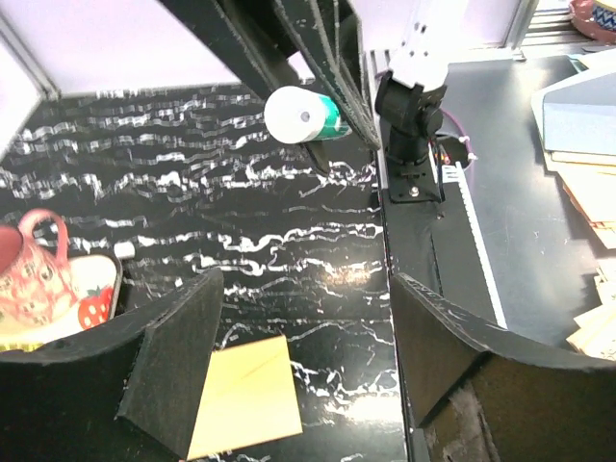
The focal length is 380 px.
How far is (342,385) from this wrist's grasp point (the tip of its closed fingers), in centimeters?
32.3

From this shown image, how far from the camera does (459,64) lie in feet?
2.439

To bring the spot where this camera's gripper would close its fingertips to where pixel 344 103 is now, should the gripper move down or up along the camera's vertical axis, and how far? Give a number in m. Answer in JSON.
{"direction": "up", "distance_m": 0.075}

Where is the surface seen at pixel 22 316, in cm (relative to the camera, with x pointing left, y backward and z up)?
(36.0, -46.6, -10.3)

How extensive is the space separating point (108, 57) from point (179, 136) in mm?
289

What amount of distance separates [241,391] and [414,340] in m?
0.374

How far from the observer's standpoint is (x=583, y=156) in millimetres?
565

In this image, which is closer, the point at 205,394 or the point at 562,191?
the point at 205,394

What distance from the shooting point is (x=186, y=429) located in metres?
0.112

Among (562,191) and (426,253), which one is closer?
(426,253)

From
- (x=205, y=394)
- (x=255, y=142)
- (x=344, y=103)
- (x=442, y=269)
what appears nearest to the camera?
(x=344, y=103)

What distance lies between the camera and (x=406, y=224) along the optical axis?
542 millimetres

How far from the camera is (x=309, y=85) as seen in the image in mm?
754

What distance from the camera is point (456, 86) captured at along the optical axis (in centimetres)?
70.6

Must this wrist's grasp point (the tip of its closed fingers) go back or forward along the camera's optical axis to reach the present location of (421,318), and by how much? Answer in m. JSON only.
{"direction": "back", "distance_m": 0.043}

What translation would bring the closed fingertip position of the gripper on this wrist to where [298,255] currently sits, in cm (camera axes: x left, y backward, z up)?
(1.3, -38.3, -1.0)

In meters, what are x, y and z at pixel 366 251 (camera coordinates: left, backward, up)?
(-0.079, -0.525, -0.024)

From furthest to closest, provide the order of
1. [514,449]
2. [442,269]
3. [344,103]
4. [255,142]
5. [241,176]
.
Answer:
[255,142] → [241,176] → [442,269] → [344,103] → [514,449]

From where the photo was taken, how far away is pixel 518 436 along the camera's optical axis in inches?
2.37

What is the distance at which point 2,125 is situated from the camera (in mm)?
749

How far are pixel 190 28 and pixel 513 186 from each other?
0.543m

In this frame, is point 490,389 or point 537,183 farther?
point 537,183

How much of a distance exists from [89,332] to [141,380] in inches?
0.70

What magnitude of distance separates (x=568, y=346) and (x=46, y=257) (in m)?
0.640

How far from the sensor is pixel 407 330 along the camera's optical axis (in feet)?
0.390

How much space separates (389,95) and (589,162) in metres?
0.330

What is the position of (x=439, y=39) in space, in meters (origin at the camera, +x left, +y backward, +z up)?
(-0.151, -0.432, 0.226)
